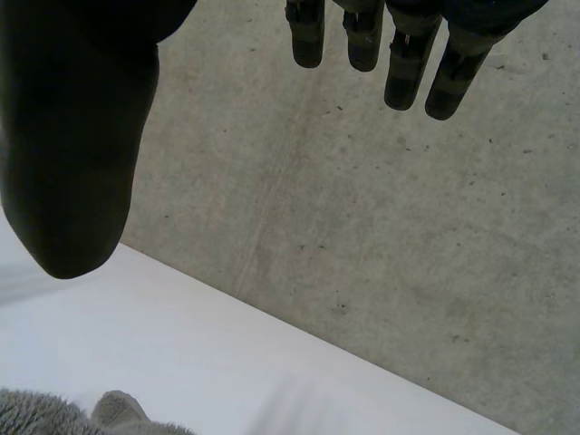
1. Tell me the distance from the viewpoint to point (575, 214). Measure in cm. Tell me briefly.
From the viewpoint of this photo, point (575, 214) is 56.5cm away.
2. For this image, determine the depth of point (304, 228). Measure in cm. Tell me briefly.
In this image, the depth of point (304, 228) is roughly 69.7cm.
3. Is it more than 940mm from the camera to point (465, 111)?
no
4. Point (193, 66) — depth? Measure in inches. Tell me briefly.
The estimated depth of point (193, 66) from the camera is 29.8in.
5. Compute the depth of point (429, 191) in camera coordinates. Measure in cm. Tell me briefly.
Seen from the camera, point (429, 191) lies at a depth of 62.9cm.
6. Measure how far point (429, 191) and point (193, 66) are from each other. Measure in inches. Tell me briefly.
The straight-line distance between point (429, 191) and point (193, 66) is 21.3in.
